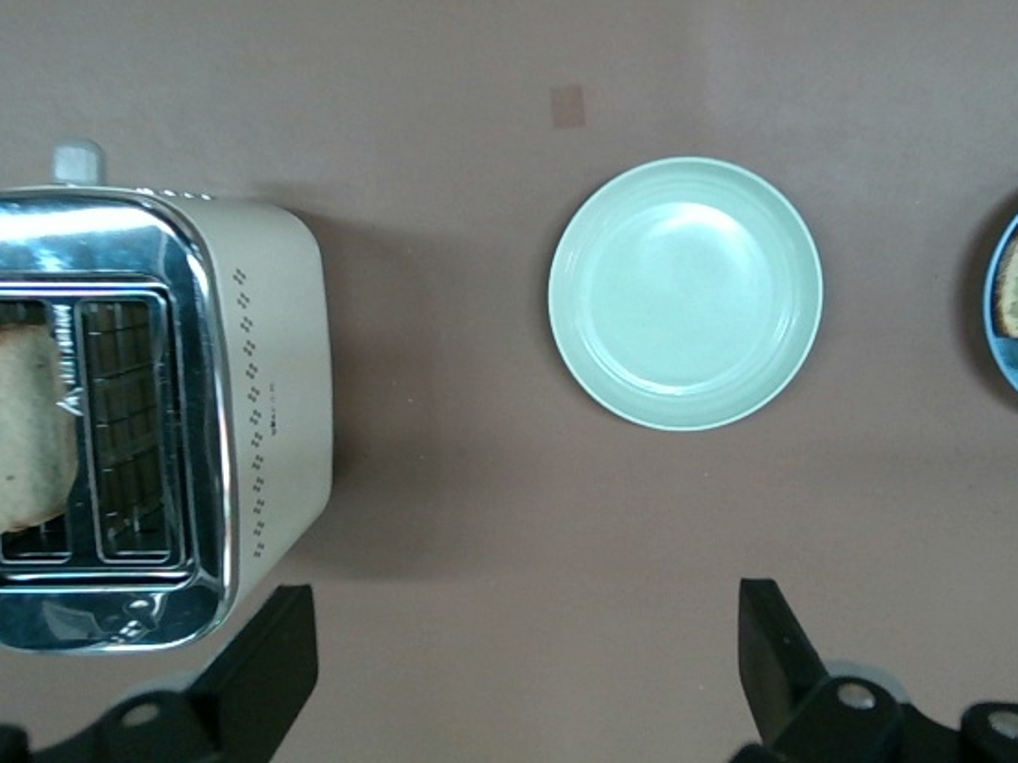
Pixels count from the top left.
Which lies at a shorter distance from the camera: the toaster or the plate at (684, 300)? The toaster.
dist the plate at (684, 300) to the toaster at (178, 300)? 33.3 cm.
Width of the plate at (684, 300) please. 20.0 cm.
